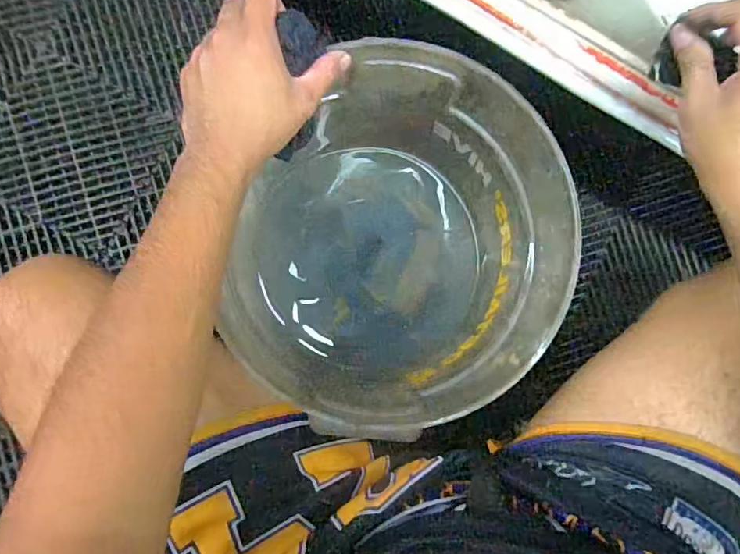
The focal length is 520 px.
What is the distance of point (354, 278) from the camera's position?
66.7 cm

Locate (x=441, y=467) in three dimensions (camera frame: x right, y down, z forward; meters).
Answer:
(0.060, 0.159, 0.435)

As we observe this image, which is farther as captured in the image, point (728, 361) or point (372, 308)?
point (372, 308)

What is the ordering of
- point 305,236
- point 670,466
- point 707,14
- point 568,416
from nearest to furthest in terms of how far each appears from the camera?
point 707,14 < point 670,466 < point 568,416 < point 305,236

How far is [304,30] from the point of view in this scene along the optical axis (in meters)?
0.383

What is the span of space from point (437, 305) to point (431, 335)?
0.039m

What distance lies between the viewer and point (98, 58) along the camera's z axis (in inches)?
26.82

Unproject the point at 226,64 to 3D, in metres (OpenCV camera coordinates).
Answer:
(-0.099, -0.147, 0.363)

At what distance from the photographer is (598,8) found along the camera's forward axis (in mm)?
421

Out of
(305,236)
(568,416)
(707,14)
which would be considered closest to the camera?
(707,14)

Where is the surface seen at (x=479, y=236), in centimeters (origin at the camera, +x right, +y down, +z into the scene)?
(13.1, -4.9, 62.3)

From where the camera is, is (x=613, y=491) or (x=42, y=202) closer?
(x=613, y=491)

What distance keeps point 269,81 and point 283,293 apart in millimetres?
309

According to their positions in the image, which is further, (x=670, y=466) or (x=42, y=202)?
(x=42, y=202)

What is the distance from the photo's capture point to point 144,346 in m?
0.278

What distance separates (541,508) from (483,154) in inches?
13.20

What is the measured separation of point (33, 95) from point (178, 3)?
0.717ft

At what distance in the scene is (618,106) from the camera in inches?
18.56

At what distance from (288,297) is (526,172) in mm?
312

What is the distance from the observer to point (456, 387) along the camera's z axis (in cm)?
47.5

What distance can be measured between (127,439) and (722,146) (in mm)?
416

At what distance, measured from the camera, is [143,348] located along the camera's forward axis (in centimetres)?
27.7

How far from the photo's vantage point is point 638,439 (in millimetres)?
434
